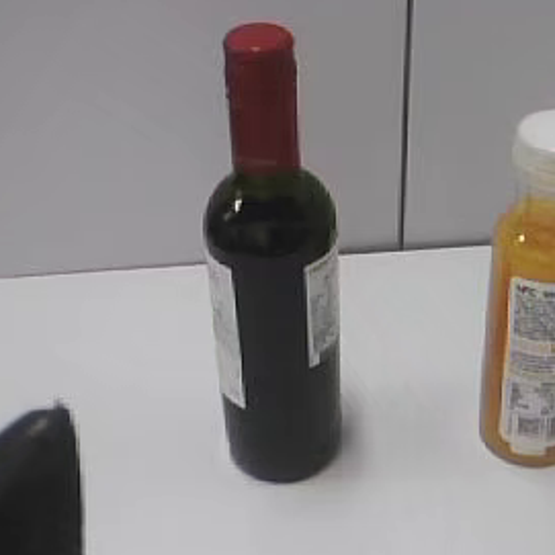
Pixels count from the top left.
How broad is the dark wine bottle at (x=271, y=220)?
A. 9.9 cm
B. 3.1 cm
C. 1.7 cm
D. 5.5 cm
D.
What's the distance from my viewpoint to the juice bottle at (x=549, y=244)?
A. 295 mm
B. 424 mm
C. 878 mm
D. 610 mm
B.
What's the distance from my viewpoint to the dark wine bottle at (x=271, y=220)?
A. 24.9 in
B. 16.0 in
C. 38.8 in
B.
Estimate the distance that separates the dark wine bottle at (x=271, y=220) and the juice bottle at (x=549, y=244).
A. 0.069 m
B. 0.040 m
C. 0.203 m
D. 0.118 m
D.
